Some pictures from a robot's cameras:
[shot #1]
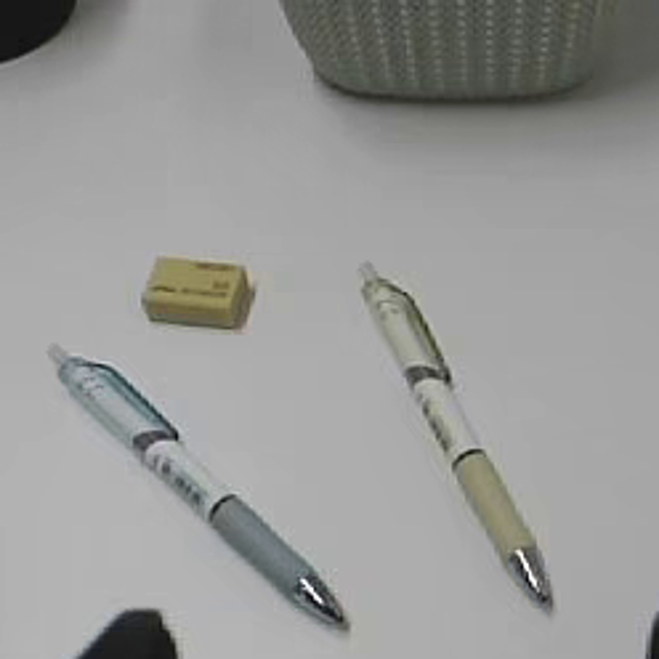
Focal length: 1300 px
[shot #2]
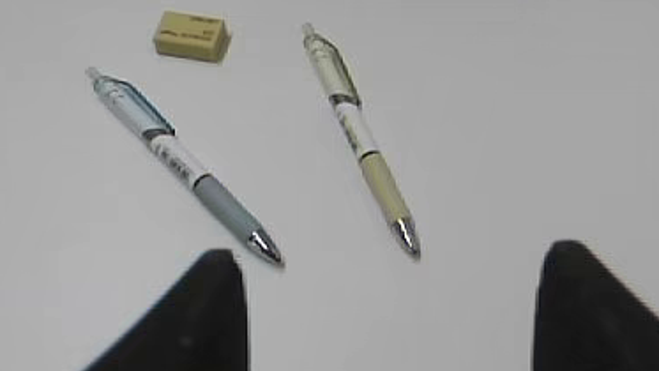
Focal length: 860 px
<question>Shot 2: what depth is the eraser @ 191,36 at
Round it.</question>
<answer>44 cm</answer>
